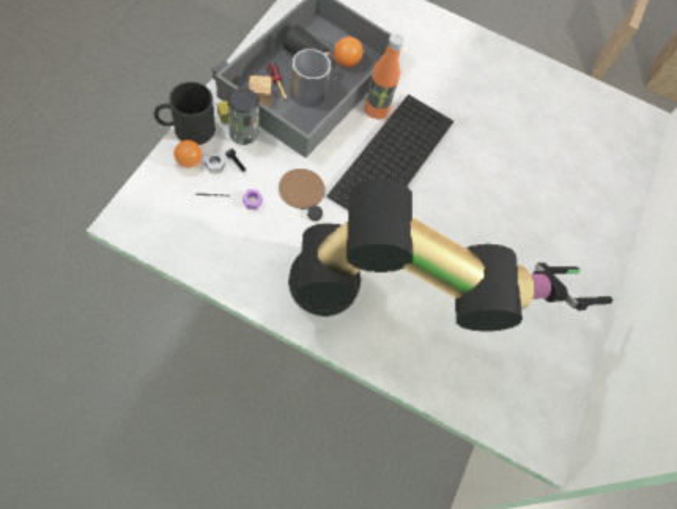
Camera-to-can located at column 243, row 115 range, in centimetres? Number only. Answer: 128
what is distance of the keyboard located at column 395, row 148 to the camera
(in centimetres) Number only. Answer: 141
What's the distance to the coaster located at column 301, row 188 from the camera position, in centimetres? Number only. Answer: 135
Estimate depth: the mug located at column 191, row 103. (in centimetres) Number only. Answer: 136
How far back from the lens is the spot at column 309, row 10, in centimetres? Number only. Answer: 154
